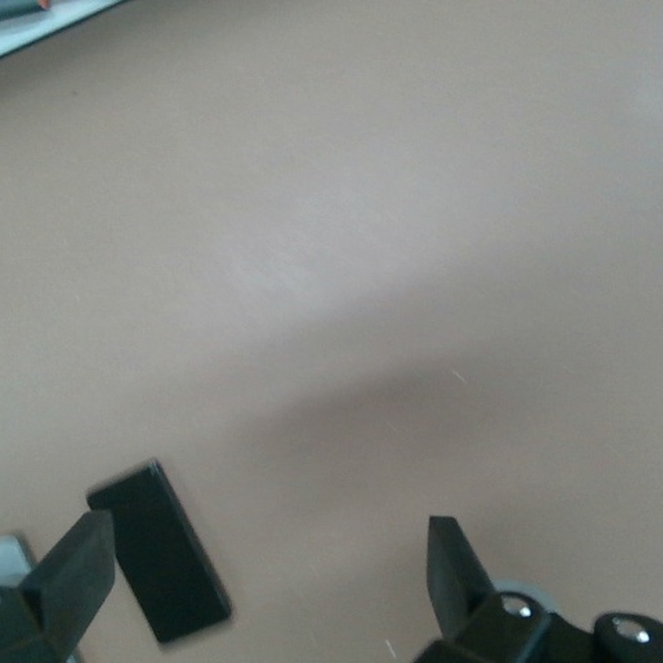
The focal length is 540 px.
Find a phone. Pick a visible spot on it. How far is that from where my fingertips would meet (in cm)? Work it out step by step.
Where the fingertips would meet: pixel (276, 528), depth ≈ 16.4 cm
Phone: pixel (159, 553), depth ≈ 46.8 cm
Ahead = object depth - fingertip depth = 46.8 - 16.4 = 30.4 cm
Right of the fingertips ≈ -12.3 cm
Down from the fingertips ≈ 13.3 cm
Straight-line distance = sqrt(ahead^2 + right^2 + down^2) = sqrt(30.4^2 + (-12.3)^2 + 13.3^2) = 35.4 cm
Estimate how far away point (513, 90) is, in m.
0.425
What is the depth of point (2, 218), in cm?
45.6
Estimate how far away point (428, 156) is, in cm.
43.2
